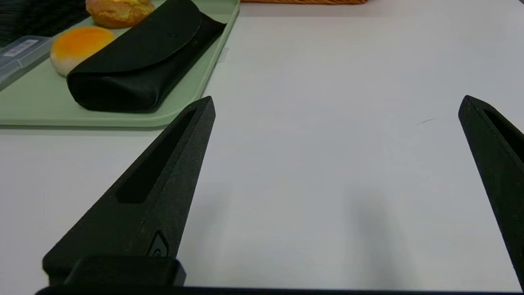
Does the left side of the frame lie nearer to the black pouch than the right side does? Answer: Yes.
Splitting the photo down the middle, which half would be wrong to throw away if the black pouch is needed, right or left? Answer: Left.
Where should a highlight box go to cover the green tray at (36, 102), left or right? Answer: Left.
